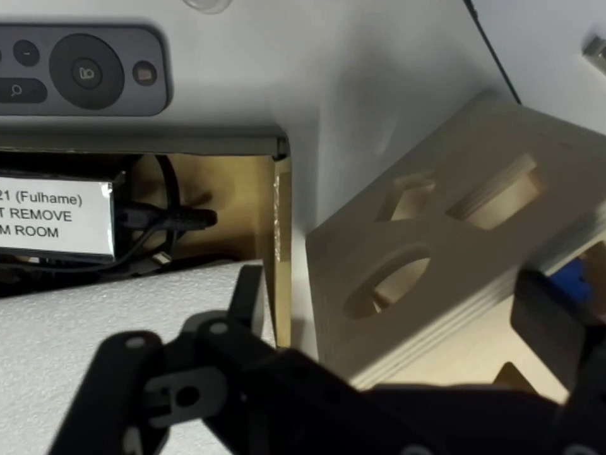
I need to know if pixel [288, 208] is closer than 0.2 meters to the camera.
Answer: No
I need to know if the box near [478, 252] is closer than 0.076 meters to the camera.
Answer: No
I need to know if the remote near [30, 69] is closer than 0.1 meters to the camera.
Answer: No
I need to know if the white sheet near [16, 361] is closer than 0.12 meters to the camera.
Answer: No
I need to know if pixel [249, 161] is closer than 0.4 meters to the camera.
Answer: Yes
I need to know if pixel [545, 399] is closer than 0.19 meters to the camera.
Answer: Yes
